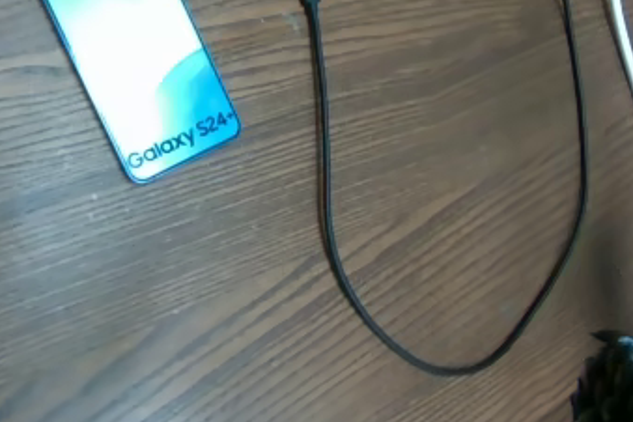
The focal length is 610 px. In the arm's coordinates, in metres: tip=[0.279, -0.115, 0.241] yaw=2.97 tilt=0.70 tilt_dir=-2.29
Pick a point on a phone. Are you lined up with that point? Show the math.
Phone: pixel (137, 51)
Where the gripper would land if it went straight down: (58, 281)
Offset right in the image ≈ 0.034 m
Offset up in the image ≈ 0.130 m
Image right, in the arm's axes = (cos(yaw), sin(yaw)) = (cos(2.97), sin(2.97)) = (-0.985, 0.171)
Image up, in the arm's axes = (-sin(yaw), cos(yaw)) = (-0.171, -0.985)
Move = offset right × image right + offset up × image up = 0.034 × (-0.985, 0.171) + 0.130 × (-0.171, -0.985) = (-0.056, -0.122) m
New position = tip + move = (0.279, -0.115) + (-0.056, -0.122) = (0.223, -0.237) m
Distance to move = √((-0.056)² + (-0.122)²) = 0.134 m
Lined up (within 0.02 m)? 0.134 ≥ 0.02, so no
